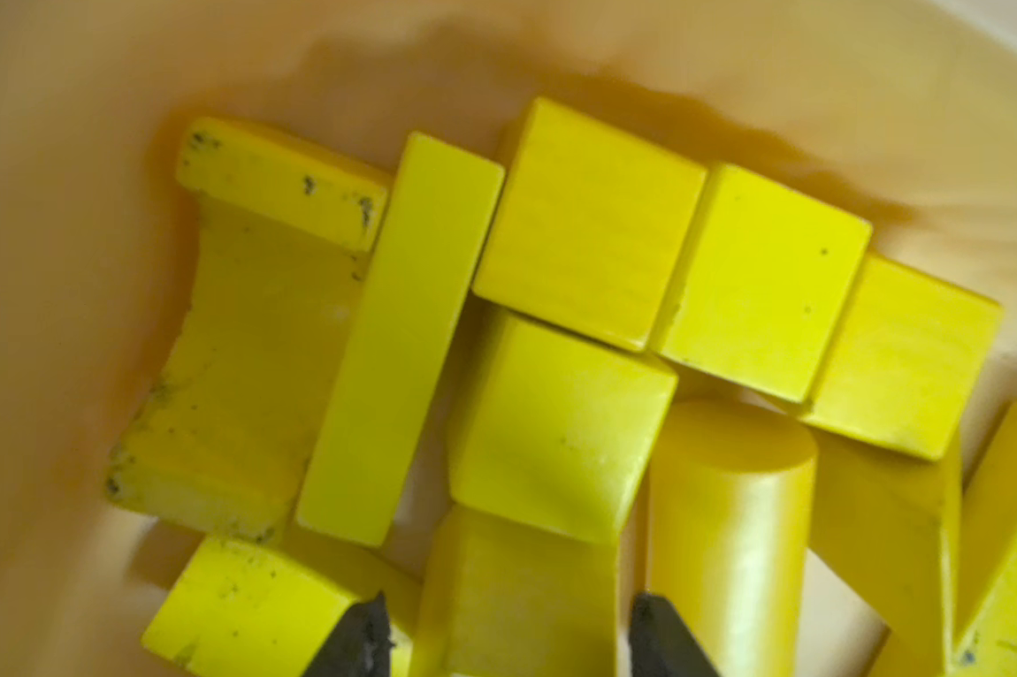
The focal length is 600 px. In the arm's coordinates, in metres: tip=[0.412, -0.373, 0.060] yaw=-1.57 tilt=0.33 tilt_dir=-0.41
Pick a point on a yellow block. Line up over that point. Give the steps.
Yellow block: at (514, 621)
Where the gripper would land: (497, 636)
Gap right in the picture ≈ 0.003 m
Gap up in the picture ≈ 0.002 m
Picture right, in the arm's axes = (cos(yaw), sin(yaw)) = (cos(-1.57), sin(-1.57)) = (0.001, -1.000)
Picture up, in the arm's axes = (-sin(yaw), cos(yaw)) = (1.000, 0.001)
Move = gap right * picture right + gap up * picture up = 0.003 * (0.001, -1.000) + 0.002 * (1.000, 0.001) = (0.002, -0.003) m
Goal = tip + move = (0.412, -0.373) + (0.002, -0.003) = (0.414, -0.376) m
Length of the move = sqrt(0.002^2 + (-0.003)^2) = 0.004 m
Lined up already (within 0.02 m)? 0.004 < 0.02, so yes
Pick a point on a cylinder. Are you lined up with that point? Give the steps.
Cylinder: at (729, 528)
Where the gripper would land: (497, 636)
Gap right in the picture ≈ 0.042 m
Gap up in the picture ≈ 0.011 m
Picture right, in the arm's axes = (cos(yaw), sin(yaw)) = (cos(-1.57), sin(-1.57)) = (0.001, -1.000)
Picture up, in the arm's axes = (-sin(yaw), cos(yaw)) = (1.000, 0.001)
Move = gap right * picture right + gap up * picture up = 0.042 * (0.001, -1.000) + 0.011 * (1.000, 0.001) = (0.011, -0.042) m
Goal = tip + move = (0.412, -0.373) + (0.011, -0.042) = (0.423, -0.415) m
Length of the move = sqrt(0.011^2 + (-0.042)^2) = 0.043 m
Lined up (within 0.02 m)? 0.043 >= 0.02, so no
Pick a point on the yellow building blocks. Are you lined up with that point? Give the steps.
Yellow building blocks: at (587, 225)
Where the gripper would land: (497, 636)
Gap right in the picture ≈ 0.015 m
Gap up in the picture ≈ 0.061 m
Picture right, in the arm's axes = (cos(yaw), sin(yaw)) = (cos(-1.57), sin(-1.57)) = (0.001, -1.000)
Picture up, in the arm's axes = (-sin(yaw), cos(yaw)) = (1.000, 0.001)
Move = gap right * picture right + gap up * picture up = 0.015 * (0.001, -1.000) + 0.061 * (1.000, 0.001) = (0.061, -0.015) m
Goal = tip + move = (0.412, -0.373) + (0.061, -0.015) = (0.473, -0.388) m
Length of the move = sqrt(0.061^2 + (-0.015)^2) = 0.063 m
Lined up (within 0.02 m)? 0.063 >= 0.02, so no
